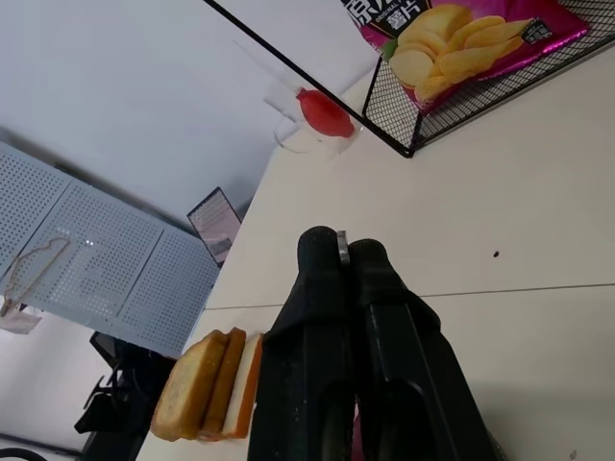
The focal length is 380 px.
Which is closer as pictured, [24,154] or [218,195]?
[218,195]

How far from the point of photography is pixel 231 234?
1.118 meters

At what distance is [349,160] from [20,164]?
1356 mm

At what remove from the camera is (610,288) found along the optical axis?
17.2 centimetres

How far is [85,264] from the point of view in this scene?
1380 millimetres

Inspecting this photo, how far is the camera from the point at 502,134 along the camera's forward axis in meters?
0.283

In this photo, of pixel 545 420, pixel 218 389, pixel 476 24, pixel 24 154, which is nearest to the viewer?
pixel 545 420

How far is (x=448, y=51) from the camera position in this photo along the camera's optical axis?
285 millimetres

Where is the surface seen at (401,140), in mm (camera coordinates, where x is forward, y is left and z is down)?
(402, -105, -96)

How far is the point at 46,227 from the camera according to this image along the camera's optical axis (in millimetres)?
1332

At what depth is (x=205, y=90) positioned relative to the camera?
79.2 centimetres

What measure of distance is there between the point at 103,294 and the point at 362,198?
1.303m

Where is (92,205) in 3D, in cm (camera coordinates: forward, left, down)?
(141.6, 79.5, -9.6)

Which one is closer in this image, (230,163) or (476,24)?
(476,24)

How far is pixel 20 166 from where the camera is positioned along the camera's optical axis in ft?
4.334

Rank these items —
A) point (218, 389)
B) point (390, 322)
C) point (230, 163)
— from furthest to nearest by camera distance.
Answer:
point (230, 163) > point (218, 389) > point (390, 322)

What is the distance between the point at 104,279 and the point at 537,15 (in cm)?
149.9

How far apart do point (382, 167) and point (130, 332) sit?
134.0 cm

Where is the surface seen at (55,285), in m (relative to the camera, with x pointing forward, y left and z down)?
(1.326, 0.880, 0.197)

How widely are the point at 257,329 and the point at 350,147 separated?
269 millimetres

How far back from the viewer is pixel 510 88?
0.959ft

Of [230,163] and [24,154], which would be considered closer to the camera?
[230,163]

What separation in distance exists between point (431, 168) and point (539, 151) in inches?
3.86
